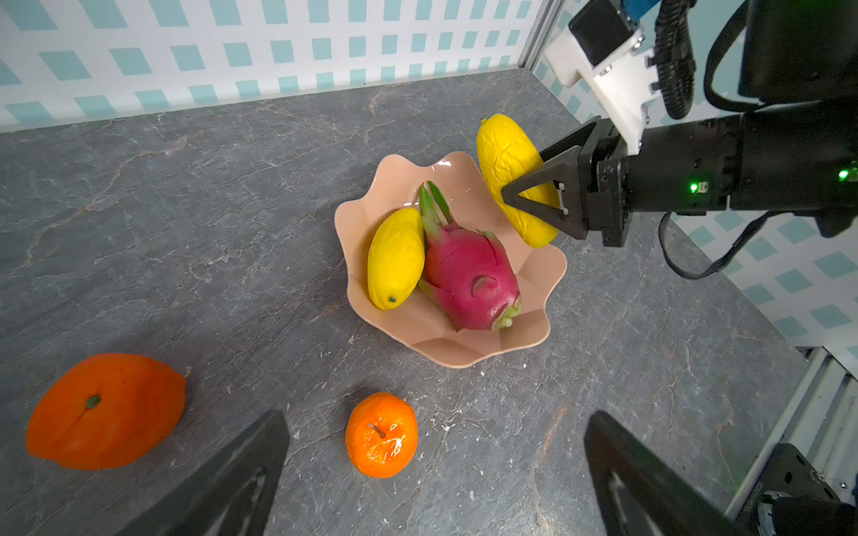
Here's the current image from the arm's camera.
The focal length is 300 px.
> Moving from the dragon fruit at (468,274) to the larger orange at (104,411), does the horizontal pixel coordinate increase?
no
> Someone behind the camera is looking at the yellow mango at (506,157). Which way should they turn their head to see the larger orange at (104,411), left or right?
left
